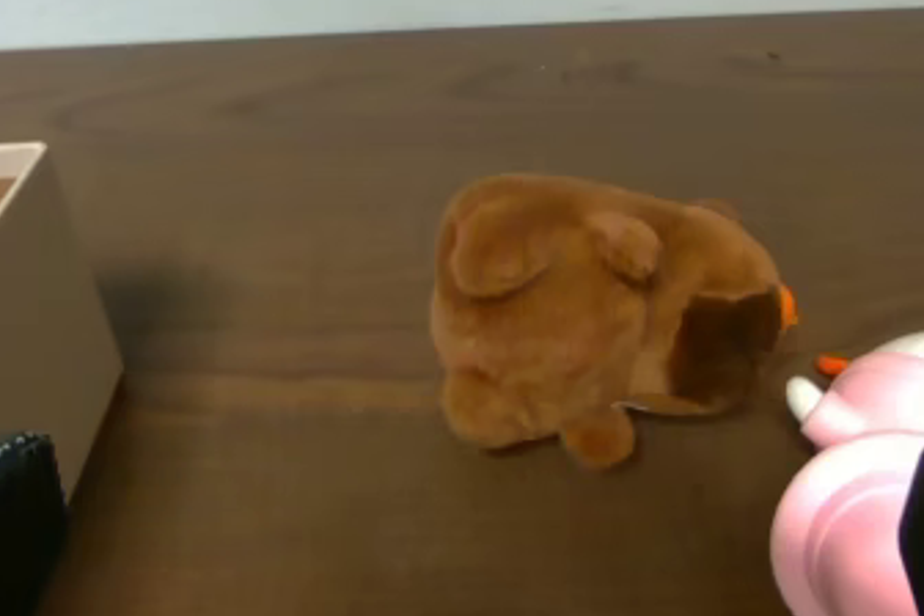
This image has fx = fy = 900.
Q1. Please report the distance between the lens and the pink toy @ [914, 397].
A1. 25.5 cm from the camera.

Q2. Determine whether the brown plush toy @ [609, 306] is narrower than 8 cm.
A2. no

